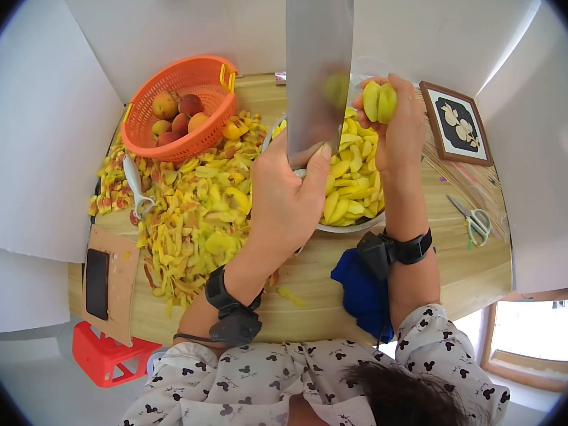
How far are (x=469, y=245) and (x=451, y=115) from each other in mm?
340

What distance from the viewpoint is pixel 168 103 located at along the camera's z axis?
39.8 cm

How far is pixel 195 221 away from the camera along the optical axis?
32.2 centimetres

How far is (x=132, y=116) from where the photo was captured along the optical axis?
380 mm

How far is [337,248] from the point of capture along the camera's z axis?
1.250ft

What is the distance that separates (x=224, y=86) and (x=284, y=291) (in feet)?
1.23

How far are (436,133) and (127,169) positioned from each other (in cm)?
70.3

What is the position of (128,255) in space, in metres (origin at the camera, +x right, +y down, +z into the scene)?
(-0.331, 0.093, 0.371)

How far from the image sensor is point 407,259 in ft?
0.81

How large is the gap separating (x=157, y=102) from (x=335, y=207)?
446 mm

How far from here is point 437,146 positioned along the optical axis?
0.41 meters

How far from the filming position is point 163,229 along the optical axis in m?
0.35

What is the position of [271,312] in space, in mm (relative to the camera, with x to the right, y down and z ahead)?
(-22, 175, 355)

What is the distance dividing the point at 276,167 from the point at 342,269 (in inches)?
10.17

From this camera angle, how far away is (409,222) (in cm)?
22.3

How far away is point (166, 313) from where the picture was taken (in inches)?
13.75

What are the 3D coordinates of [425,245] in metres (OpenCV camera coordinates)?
(0.182, 0.043, 0.235)
